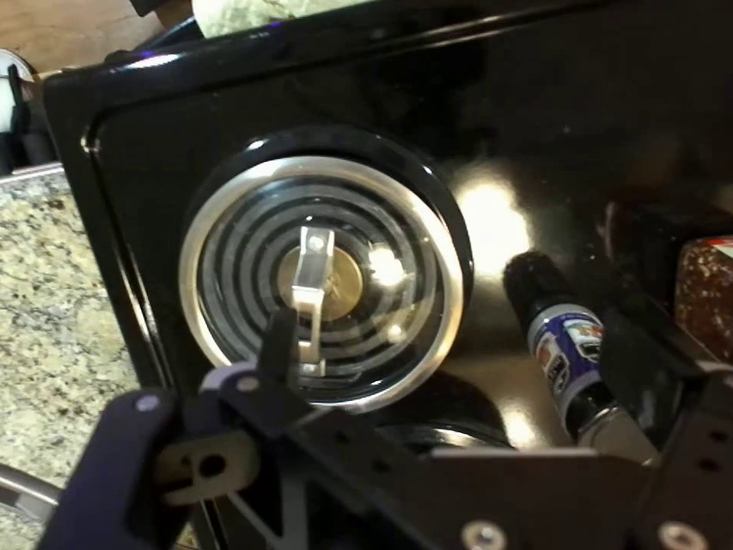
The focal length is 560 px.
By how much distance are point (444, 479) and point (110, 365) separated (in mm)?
439

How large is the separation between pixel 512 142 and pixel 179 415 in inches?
10.64

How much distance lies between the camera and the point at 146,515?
0.082 meters

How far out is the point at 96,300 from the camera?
43.6 cm

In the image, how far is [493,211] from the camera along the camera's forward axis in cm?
34.1

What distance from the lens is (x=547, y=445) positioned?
15.71 inches

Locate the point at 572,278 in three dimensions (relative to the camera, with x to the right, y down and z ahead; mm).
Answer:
(128, 2, 354)

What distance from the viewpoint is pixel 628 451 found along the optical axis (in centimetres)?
26.7

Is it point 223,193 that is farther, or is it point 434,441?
point 434,441

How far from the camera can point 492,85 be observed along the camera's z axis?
12.40 inches

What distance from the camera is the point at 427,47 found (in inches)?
12.15

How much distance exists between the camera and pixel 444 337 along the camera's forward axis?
355 mm

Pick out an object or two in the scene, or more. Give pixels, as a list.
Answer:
- glass lid (323,282)

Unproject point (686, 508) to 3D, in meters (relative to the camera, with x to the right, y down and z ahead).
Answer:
(0.042, 0.031, 0.076)

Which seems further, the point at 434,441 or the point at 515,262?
the point at 434,441

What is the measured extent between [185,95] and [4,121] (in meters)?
0.590

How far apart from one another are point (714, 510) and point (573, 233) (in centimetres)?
28.4

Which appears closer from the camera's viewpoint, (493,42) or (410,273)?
(493,42)
